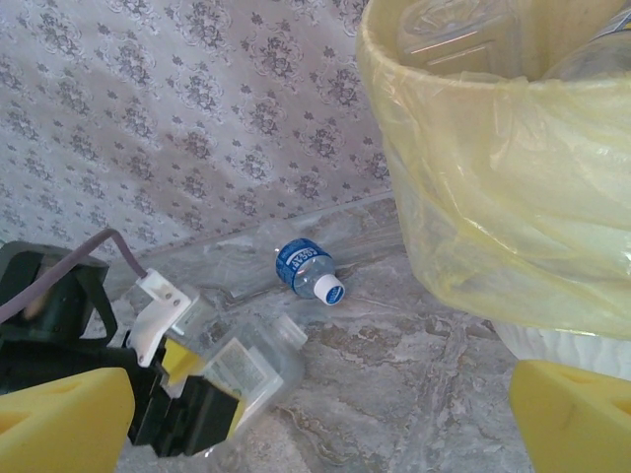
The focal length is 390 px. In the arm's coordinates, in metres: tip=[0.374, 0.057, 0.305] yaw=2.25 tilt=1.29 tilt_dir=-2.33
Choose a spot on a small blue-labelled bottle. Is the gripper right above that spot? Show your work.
Small blue-labelled bottle: at (309, 267)
Going straight down, the gripper lands: below the picture
Gap right in the picture ≈ -0.117 m
Gap up in the picture ≈ 0.268 m
Picture right, in the arm's axes = (cos(yaw), sin(yaw)) = (cos(2.25), sin(2.25)) = (-0.628, 0.778)
Picture up, in the arm's axes = (-sin(yaw), cos(yaw)) = (-0.778, -0.628)
Move = gap right × picture right + gap up × picture up = -0.117 × (-0.628, 0.778) + 0.268 × (-0.778, -0.628) = (-0.135, -0.259) m
New position = tip + move = (0.374, 0.057) + (-0.135, -0.259) = (0.239, -0.202) m
Length of the move = √((-0.135)² + (-0.259)²) = 0.292 m
Lined up (within 0.02 m)? 0.292 ≥ 0.02, so no
